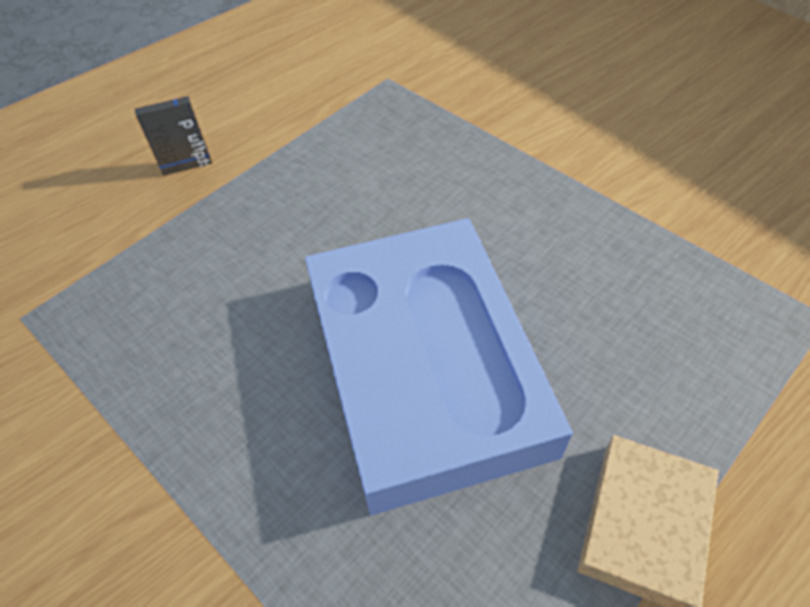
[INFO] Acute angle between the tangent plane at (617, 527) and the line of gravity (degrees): 90 degrees
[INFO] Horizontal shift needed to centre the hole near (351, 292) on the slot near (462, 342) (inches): 3.3 inches
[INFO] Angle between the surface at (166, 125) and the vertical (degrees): 0 degrees
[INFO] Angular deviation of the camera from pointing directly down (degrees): 36 degrees
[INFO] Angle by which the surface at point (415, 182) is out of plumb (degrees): 90 degrees
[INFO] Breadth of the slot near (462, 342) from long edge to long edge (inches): 1.9 inches
